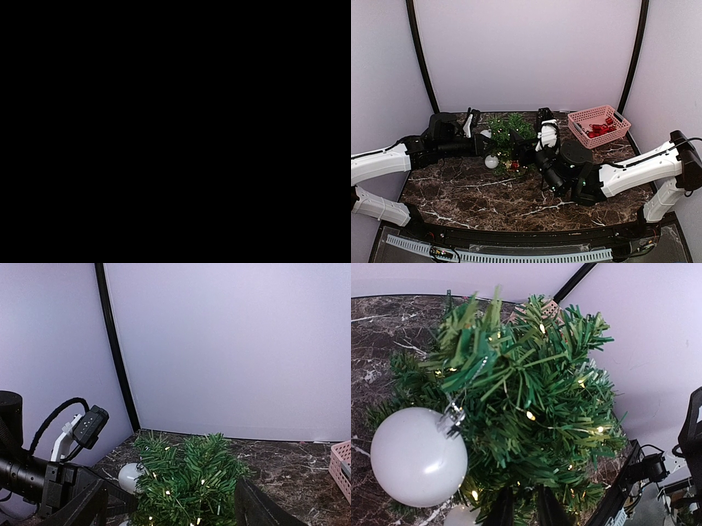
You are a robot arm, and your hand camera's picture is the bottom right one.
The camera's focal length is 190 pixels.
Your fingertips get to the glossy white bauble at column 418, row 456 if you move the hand 42 mm left, 40 mm up and 15 mm back.
